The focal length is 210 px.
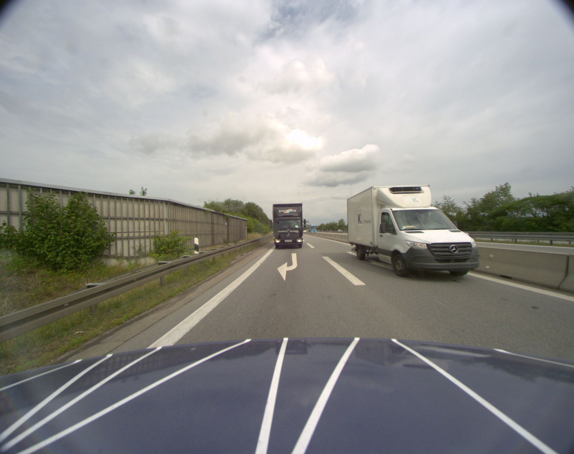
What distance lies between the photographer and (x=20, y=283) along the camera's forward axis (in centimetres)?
536

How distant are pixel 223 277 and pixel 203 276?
730 millimetres

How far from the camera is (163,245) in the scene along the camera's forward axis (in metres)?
9.17

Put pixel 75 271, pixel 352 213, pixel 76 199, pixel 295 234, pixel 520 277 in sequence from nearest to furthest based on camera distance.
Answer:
pixel 520 277 → pixel 75 271 → pixel 76 199 → pixel 352 213 → pixel 295 234

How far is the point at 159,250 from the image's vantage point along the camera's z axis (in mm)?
8988

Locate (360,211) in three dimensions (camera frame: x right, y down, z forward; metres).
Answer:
(3.34, -0.71, 9.59)

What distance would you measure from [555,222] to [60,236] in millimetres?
59534

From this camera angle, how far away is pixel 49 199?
618cm

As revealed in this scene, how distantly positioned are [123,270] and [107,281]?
4.94ft

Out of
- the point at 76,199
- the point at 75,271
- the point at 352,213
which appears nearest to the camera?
the point at 75,271

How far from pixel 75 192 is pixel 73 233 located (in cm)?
156

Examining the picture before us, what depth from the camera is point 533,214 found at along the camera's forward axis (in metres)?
38.8

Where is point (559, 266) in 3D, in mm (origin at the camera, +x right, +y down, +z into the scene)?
(6324, 918, 4877)

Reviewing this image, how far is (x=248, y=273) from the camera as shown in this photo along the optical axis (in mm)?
8139

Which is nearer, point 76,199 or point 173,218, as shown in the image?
point 76,199

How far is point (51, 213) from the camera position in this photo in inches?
252

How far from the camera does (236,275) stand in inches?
313

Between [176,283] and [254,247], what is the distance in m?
12.8

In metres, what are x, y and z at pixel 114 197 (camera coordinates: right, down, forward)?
(-6.30, -1.07, 7.71)

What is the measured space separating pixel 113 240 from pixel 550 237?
84.6 feet

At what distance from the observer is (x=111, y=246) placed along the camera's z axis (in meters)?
7.77

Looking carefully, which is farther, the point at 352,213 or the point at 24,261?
the point at 352,213
